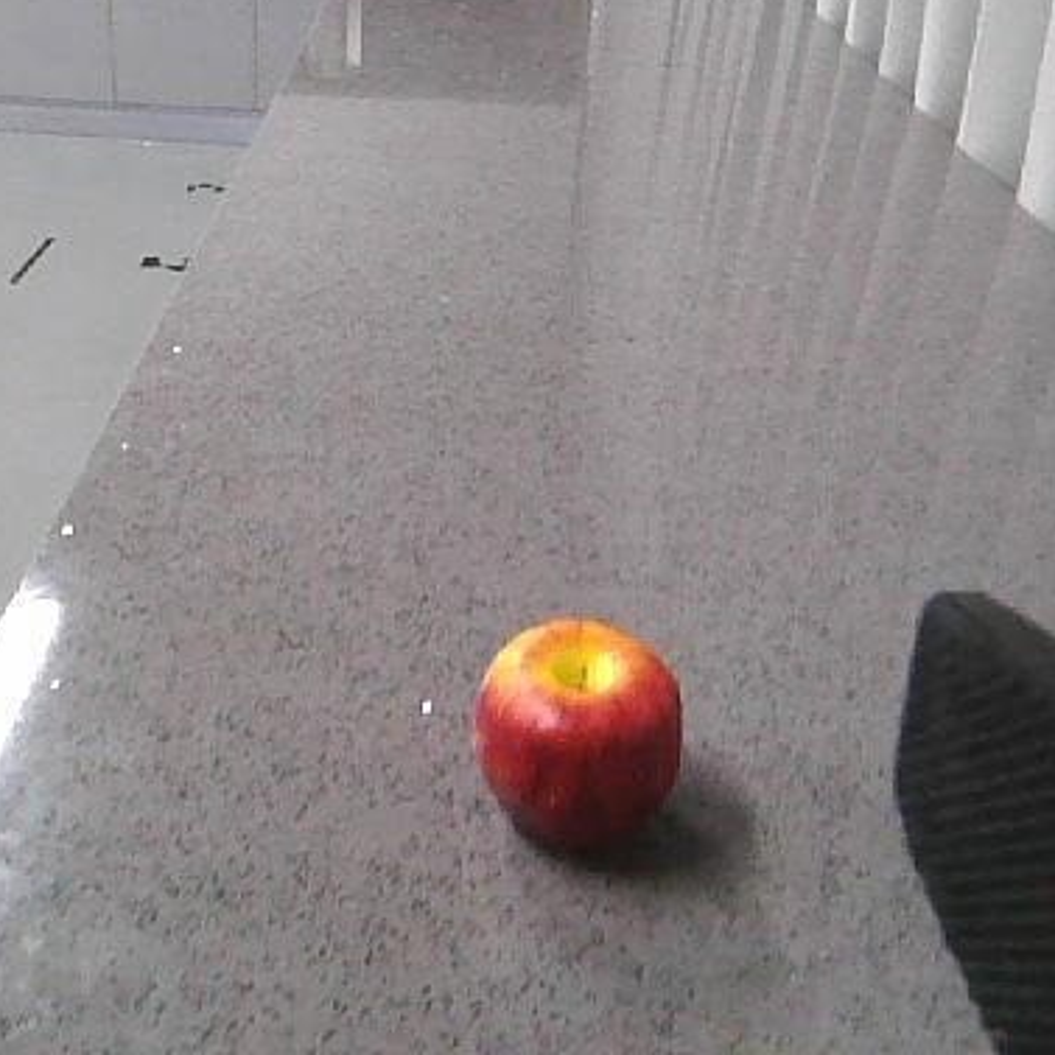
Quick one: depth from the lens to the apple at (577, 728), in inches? It's 17.9 in away.
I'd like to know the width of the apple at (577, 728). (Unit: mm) Approximately 71 mm.
